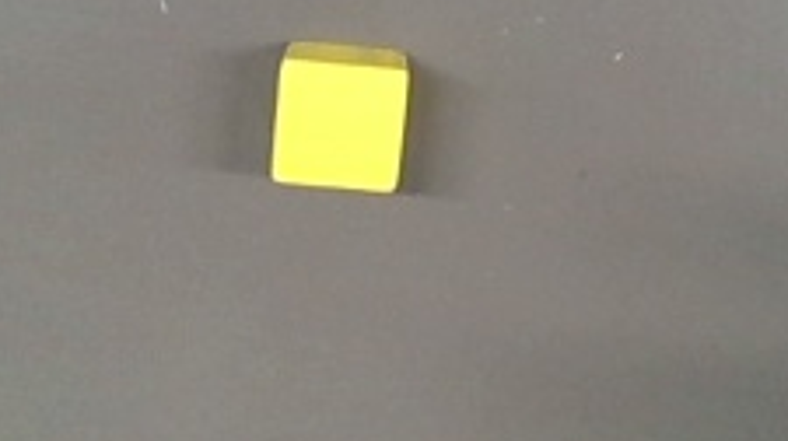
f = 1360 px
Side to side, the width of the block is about 1.9 inches.
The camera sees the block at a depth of 20.7 inches.
